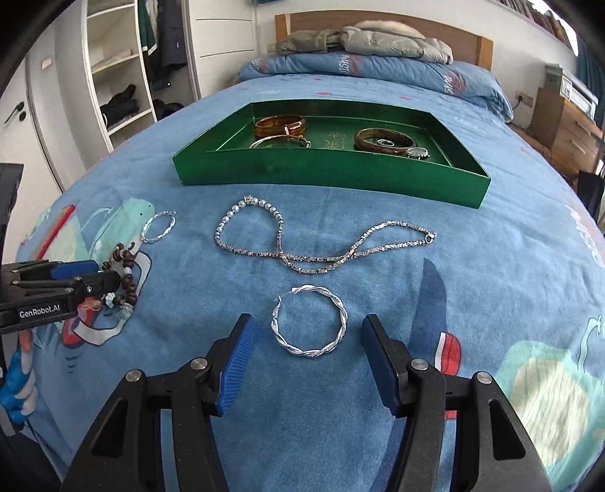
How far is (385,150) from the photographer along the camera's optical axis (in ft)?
0.716

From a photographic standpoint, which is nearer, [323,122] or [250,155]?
[250,155]

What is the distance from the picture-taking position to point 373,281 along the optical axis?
0.129 m

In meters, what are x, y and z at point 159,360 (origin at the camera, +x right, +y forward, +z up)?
(-0.089, 0.109, -0.061)

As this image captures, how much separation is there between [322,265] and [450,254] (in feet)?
0.290

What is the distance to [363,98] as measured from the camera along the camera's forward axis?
455 millimetres

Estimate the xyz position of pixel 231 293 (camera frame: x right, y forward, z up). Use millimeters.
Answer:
(-45, 132, -21)

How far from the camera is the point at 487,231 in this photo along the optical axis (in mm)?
151

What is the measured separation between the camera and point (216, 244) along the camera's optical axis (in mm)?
157

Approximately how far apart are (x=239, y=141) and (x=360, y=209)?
207 mm

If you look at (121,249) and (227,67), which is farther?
(227,67)

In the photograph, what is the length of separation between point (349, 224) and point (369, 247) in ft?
0.078

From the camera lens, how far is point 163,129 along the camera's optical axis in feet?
1.424

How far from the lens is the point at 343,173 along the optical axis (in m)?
0.179

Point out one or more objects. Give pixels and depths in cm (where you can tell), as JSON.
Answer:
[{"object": "grey jacket", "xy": [362, 41]}, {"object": "silver chain necklace", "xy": [321, 259]}, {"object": "green tray", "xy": [325, 172], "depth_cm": 18.0}, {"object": "brown bead bracelet", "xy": [125, 269]}]

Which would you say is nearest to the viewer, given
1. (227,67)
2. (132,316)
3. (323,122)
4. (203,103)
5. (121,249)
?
(132,316)

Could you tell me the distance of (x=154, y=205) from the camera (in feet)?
0.656

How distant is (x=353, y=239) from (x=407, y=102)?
0.584 metres
